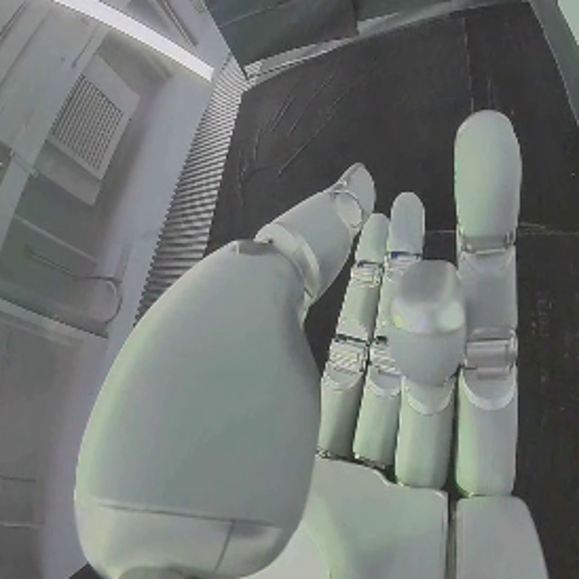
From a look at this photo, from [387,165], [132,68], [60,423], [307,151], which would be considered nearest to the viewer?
[387,165]

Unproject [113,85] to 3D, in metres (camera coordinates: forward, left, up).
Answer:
(1.579, 1.223, 1.126)

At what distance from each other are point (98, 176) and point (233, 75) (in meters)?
0.999

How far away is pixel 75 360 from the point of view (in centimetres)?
139.1

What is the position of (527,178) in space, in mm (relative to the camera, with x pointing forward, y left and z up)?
(589, -637, 241)

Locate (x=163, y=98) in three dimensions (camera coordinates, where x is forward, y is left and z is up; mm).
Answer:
(1850, 944, 1144)

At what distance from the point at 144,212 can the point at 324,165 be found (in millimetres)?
1281

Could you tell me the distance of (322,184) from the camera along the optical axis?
0.923 m

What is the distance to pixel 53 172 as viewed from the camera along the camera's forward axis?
135.4 cm

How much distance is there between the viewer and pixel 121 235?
1.631 meters

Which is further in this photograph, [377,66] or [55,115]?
[55,115]

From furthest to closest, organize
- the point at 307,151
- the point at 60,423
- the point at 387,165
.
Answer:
1. the point at 60,423
2. the point at 307,151
3. the point at 387,165

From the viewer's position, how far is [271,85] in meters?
1.270

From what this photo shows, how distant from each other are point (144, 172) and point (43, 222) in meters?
0.706

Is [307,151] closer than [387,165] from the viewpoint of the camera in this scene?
No

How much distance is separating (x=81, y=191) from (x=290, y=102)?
4.495ft

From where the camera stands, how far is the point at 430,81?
0.805 metres

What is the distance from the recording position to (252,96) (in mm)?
1333

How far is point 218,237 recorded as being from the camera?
113.7 cm

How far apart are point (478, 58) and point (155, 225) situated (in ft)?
5.690

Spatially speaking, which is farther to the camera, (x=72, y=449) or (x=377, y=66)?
(x=72, y=449)

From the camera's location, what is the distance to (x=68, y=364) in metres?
1.362

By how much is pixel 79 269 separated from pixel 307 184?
4.789ft
